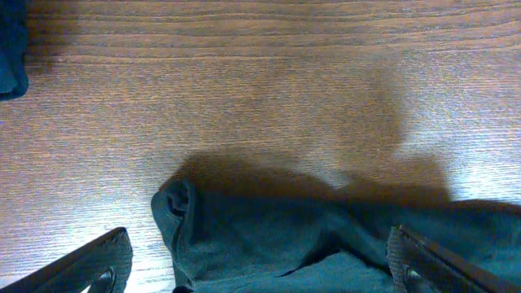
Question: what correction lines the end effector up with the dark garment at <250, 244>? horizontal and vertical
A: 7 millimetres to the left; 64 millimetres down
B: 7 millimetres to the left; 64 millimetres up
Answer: A

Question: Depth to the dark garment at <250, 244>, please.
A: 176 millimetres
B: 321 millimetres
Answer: A

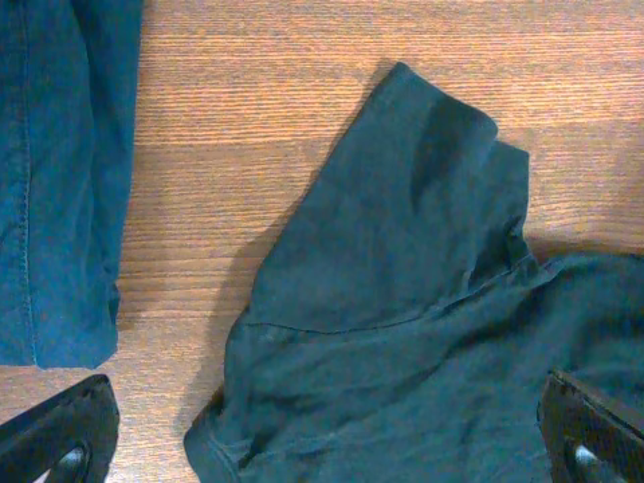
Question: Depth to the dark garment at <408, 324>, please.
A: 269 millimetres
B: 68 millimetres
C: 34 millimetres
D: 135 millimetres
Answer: A

